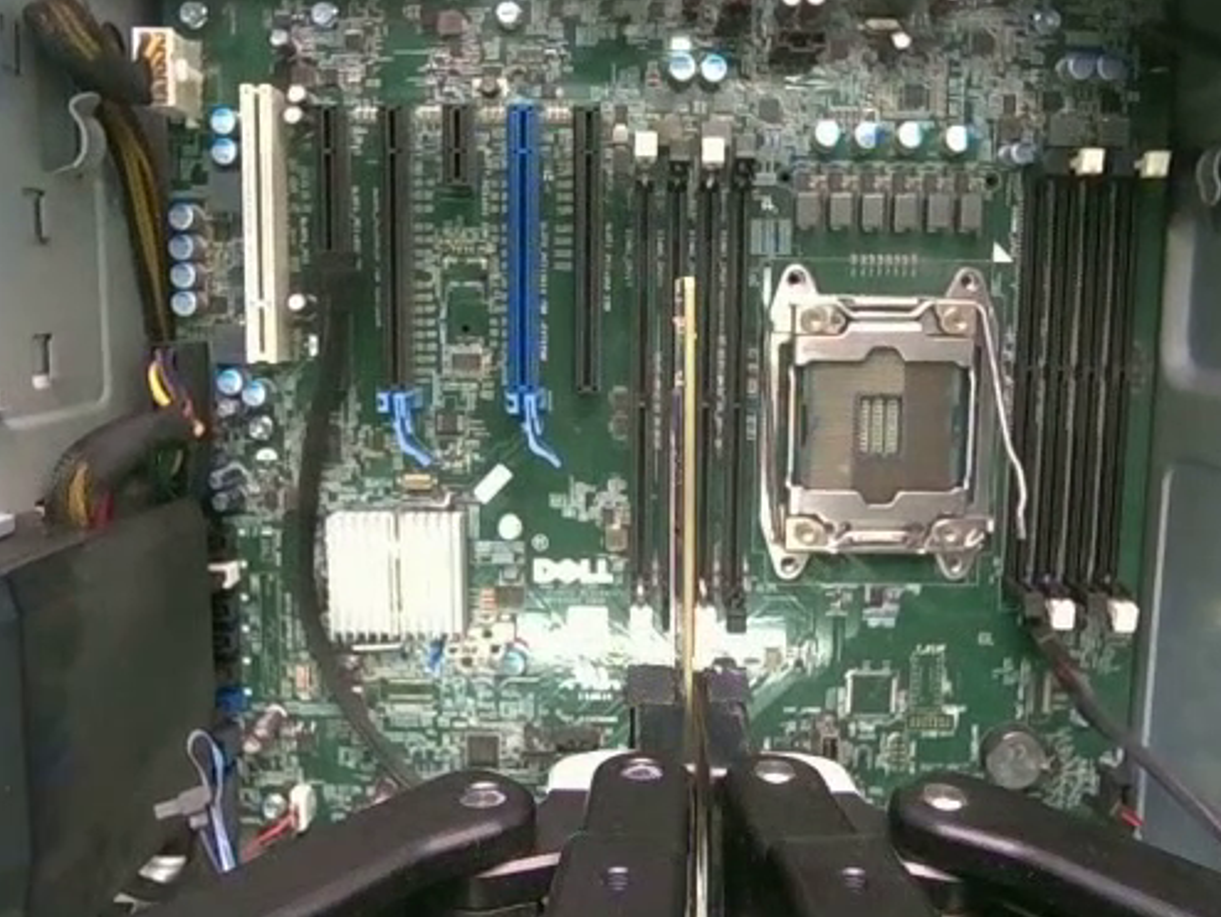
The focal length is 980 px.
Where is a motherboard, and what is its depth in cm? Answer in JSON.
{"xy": [713, 391], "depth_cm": 31.8}
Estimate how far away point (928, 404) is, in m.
0.316
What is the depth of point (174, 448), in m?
0.270
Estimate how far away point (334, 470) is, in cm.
32.3
